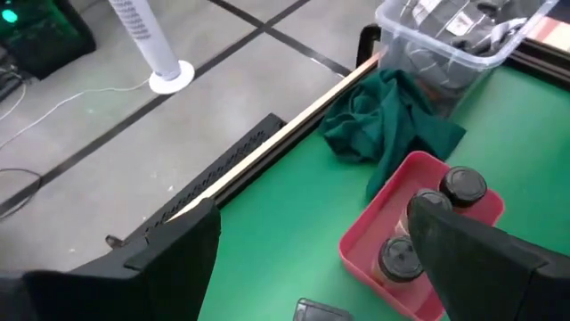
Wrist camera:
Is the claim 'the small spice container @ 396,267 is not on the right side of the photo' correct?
no
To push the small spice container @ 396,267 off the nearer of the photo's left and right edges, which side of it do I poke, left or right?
left
